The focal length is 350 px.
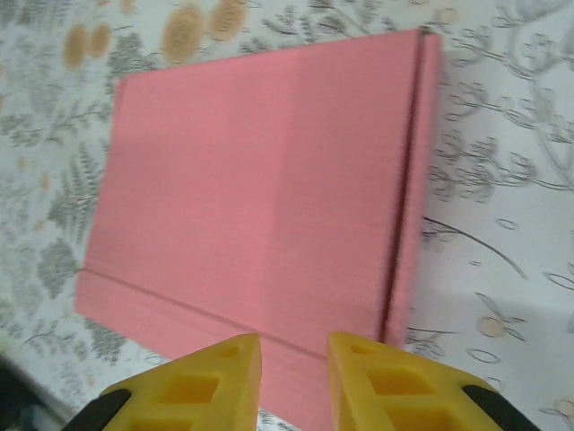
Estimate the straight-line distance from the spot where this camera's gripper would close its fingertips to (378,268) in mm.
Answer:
49

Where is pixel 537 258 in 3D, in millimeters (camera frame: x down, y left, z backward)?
(16, -95, -132)

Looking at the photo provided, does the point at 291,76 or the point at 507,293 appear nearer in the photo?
the point at 507,293

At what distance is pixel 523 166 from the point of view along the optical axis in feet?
0.444

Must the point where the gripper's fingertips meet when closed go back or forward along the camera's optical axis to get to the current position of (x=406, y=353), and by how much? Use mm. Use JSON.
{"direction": "back", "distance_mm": 17}

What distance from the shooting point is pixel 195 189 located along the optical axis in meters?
0.182

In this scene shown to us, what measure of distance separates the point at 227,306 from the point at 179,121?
0.347 feet

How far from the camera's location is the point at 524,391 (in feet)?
0.436

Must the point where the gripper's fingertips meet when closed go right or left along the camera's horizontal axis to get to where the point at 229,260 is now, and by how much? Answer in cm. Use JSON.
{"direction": "left", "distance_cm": 2.9}

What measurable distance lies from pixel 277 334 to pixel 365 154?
0.266 feet

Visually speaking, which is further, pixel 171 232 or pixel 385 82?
pixel 171 232

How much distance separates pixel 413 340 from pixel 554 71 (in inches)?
4.78

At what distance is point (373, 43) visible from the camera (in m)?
0.140

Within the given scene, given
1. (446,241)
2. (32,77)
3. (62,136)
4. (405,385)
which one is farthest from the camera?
(32,77)

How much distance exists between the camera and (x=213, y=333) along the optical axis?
16.2 centimetres

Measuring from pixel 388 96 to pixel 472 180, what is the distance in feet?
0.165

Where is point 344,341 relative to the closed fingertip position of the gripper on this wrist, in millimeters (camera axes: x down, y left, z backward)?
(-6, -12, 10)

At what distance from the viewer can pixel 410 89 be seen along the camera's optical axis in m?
0.130

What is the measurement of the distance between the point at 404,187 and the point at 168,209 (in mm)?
125

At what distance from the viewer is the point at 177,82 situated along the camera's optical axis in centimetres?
20.2

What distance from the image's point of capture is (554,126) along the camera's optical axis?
0.428 ft

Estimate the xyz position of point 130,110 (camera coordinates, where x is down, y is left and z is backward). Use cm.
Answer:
(-6.7, 10.2, -22.2)

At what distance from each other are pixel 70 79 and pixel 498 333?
1.253 feet

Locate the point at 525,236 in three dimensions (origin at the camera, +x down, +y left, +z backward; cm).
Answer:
(0.8, -9.1, -13.4)

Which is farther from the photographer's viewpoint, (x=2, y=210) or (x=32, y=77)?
(x=2, y=210)

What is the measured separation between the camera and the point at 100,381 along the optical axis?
0.924ft

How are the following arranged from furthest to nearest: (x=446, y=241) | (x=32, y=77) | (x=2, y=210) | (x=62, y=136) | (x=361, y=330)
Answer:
(x=2, y=210), (x=32, y=77), (x=62, y=136), (x=446, y=241), (x=361, y=330)
